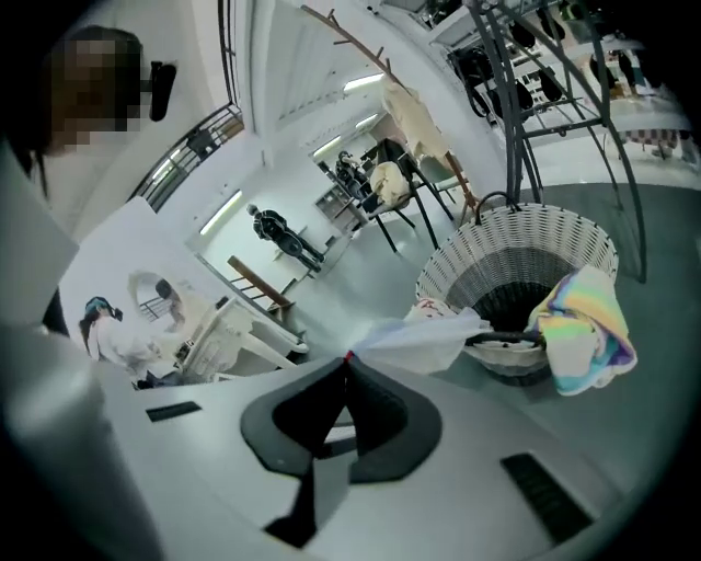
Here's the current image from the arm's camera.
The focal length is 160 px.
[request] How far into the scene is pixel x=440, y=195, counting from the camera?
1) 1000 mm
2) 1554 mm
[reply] 2)
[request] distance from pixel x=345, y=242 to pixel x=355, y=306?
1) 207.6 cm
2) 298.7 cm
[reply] 1)
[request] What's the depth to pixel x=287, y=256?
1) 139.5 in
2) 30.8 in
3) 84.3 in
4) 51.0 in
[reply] 1)
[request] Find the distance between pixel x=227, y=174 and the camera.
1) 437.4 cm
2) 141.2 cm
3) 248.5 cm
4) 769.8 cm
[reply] 3)
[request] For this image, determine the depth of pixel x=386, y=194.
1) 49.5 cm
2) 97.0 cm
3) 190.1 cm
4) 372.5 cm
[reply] 2)
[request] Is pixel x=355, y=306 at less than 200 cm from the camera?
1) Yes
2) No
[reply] 1)
